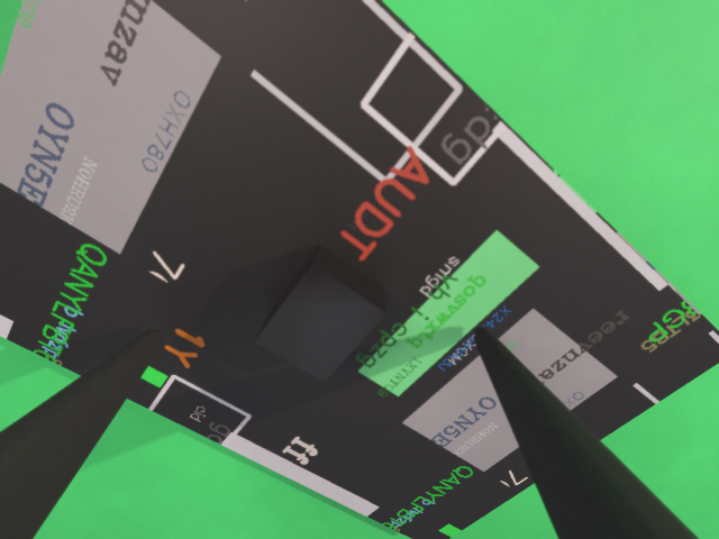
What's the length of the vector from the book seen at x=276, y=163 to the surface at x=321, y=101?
2.1 centimetres.
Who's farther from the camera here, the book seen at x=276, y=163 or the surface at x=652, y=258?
The surface at x=652, y=258.
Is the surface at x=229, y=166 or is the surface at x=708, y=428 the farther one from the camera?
The surface at x=708, y=428.
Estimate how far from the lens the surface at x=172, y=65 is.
8.6 centimetres.
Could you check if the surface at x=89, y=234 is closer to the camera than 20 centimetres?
Yep.
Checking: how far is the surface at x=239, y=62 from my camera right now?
8.5 centimetres.
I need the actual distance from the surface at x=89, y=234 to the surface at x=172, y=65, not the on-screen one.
5.9 centimetres.
